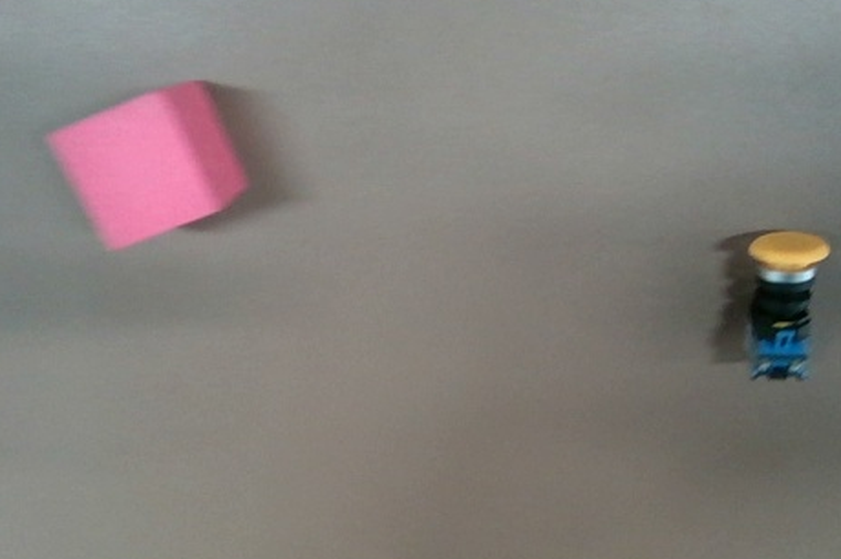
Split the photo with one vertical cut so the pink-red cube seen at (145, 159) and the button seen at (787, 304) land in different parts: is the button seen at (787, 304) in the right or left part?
Right.

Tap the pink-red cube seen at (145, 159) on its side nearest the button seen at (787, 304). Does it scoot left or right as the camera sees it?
Left.

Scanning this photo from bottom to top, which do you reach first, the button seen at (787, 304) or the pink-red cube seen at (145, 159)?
The button.

